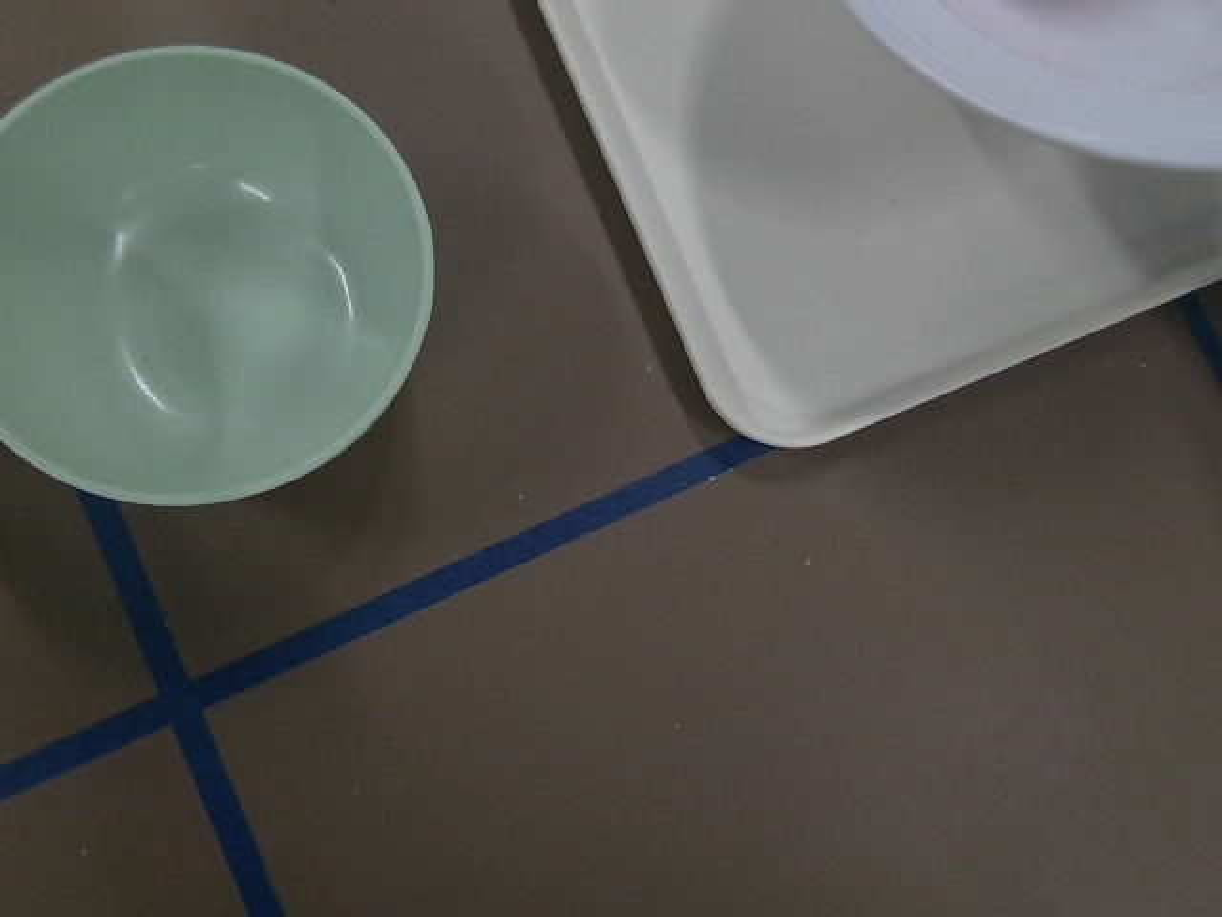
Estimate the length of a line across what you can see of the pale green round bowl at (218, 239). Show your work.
Physical span: about 13.2 cm
Edge pixels: (216, 48), (216, 501)
Span in the image = 501 - 48 = 453 px
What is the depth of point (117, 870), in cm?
27.3
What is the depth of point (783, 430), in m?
0.31
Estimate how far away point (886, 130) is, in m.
0.34
